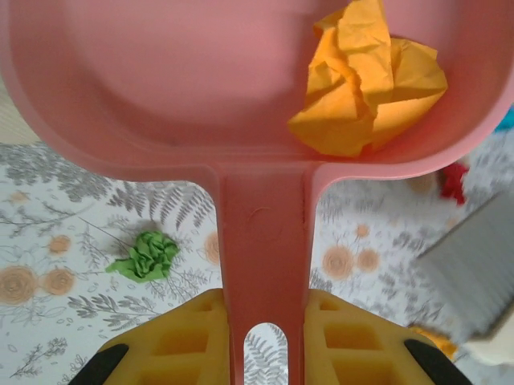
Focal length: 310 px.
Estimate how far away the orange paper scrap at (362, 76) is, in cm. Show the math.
Real size ≈ 4.7 cm
Endpoints: (303, 141), (398, 38)
Apparent size = √((398 - 303)² + (141 - 38)²) = 140 px
Depth = focal length · real size / apparent size = 310 · 4.7 / 140 = 10.4 cm
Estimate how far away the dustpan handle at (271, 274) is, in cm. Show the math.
Real size ≈ 2.2 cm
Endpoints: (221, 276), (308, 273)
Apparent size = √((308 - 221)² + (276 - 273)²) = 87 px
Depth = focal length · real size / apparent size = 310 · 2.2 / 87 = 7.8 cm
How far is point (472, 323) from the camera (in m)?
0.227
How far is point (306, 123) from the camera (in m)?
0.107
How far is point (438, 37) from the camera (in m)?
0.100
